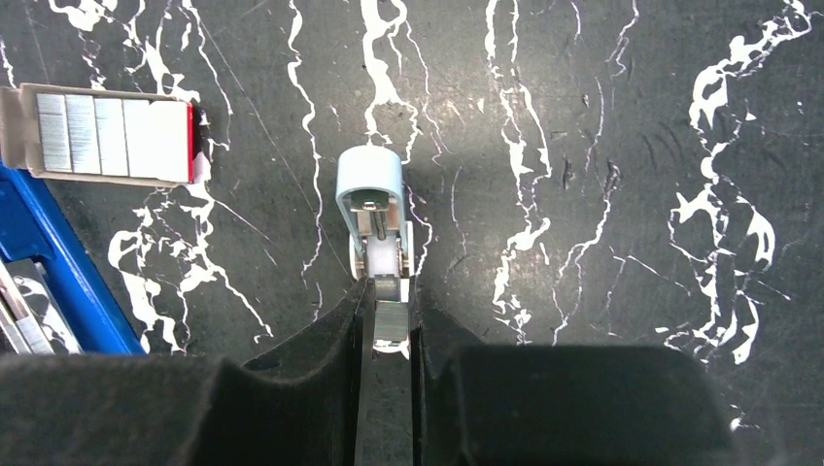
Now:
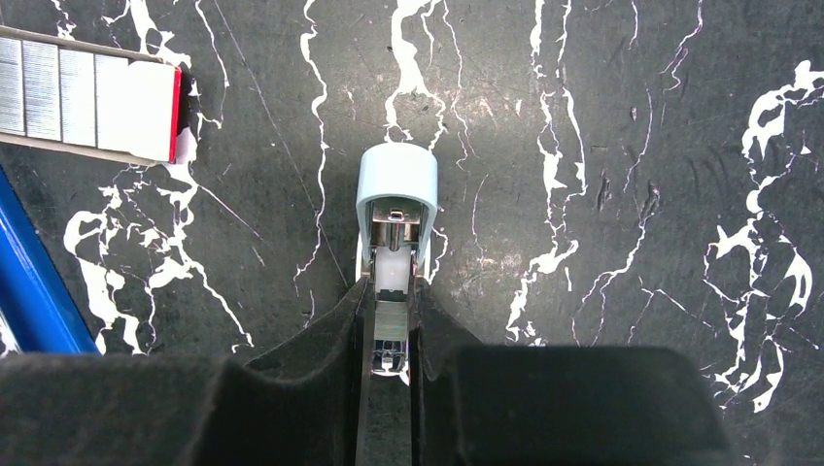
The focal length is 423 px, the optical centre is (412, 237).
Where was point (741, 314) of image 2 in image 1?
[711, 272]
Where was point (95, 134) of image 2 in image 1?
[127, 165]
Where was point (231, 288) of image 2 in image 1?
[249, 287]
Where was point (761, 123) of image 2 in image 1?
[705, 96]
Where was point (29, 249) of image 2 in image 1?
[82, 267]
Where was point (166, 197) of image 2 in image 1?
[188, 213]
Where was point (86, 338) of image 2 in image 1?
[133, 339]
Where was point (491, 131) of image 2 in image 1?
[459, 129]
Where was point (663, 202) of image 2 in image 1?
[623, 176]
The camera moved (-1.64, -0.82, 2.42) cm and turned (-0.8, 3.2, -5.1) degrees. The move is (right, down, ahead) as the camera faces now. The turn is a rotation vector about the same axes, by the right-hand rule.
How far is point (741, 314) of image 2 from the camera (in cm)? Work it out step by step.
In image 1: (711, 272)
Lens distortion: small
Corrected for the turn = (711, 272) rotated by (0.8, -3.2, 5.1) degrees = (673, 289)
Shift in x = 673 − 741 = -68 px
Pixels from centre = 673 − 412 = 261 px
Depth = (focal length × move right − pixels from centre × move ahead) / shift = (423 × (-1.64) − 261 × 2.42) / (-68) = (-693.72 − 631.62) / (-68) = -1325.34 / (-68) = 19.5 cm
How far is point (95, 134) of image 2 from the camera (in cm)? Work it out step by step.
In image 1: (127, 165)
Lens distortion: small
Corrected for the turn = (127, 165) rotated by (0.8, -3.2, 5.1) degrees = (99, 129)
Shift in y = 129 − 134 = -5 px, too small to triangulate
Estimated depth ≈ 16.0 cm
